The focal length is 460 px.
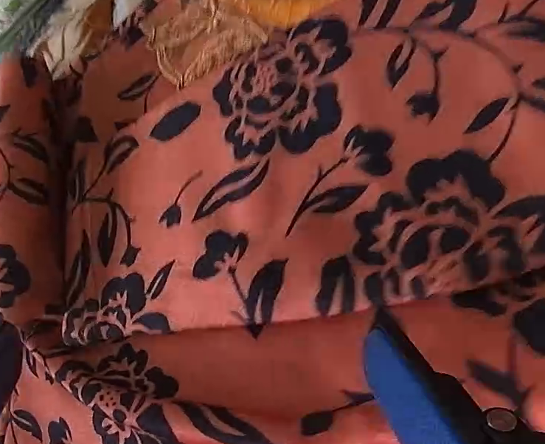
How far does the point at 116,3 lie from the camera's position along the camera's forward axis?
0.942 ft

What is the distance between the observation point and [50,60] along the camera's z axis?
311 mm

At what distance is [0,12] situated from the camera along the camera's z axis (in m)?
0.356

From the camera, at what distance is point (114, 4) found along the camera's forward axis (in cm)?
28.6
